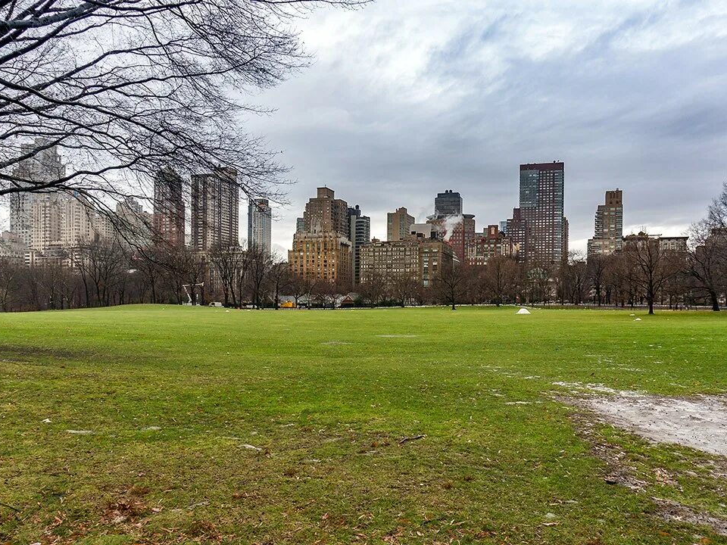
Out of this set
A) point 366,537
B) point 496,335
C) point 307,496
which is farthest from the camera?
point 496,335

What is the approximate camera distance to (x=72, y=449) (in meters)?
5.31

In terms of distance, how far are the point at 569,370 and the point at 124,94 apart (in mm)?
12774

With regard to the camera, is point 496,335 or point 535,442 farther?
point 496,335

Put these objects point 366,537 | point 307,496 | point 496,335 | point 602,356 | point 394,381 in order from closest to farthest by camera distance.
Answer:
point 366,537 < point 307,496 < point 394,381 < point 602,356 < point 496,335

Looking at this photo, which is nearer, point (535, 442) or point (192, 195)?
point (535, 442)

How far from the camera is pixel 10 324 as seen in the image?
26522mm

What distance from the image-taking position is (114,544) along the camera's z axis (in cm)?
344

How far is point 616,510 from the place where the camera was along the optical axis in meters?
4.08

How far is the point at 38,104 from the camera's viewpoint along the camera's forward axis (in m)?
14.0

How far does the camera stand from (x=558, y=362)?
14.8 metres

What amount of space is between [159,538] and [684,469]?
4.91m

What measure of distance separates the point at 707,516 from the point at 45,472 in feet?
18.2

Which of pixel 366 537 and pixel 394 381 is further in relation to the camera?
pixel 394 381

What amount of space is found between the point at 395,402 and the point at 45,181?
12.0 metres

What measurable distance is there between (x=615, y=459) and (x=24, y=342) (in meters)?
17.4

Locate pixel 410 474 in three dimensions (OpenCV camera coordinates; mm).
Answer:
(429, 1855, 4779)

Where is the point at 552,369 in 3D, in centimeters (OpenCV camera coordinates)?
(484, 247, 1322)

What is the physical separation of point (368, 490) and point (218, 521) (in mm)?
1240

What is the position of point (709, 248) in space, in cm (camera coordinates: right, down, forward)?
(4325, -297, 6394)

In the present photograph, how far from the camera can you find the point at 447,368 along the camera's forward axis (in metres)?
13.2

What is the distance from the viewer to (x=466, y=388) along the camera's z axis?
9.84 metres

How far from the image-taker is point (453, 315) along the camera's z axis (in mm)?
54609
